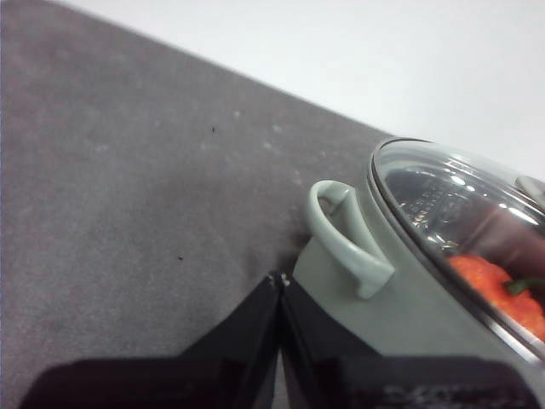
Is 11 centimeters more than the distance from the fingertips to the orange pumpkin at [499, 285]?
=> No.
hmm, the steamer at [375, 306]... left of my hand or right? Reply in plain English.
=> Right, as far as I can tell.
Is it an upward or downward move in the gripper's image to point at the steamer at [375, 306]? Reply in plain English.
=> Down in the wrist-cam view.
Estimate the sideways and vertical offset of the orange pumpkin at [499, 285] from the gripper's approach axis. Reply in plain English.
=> Move 16.1 centimeters right and 8.3 centimeters down.
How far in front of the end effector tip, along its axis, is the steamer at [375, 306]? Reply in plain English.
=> About 5.4 centimeters along the axis.
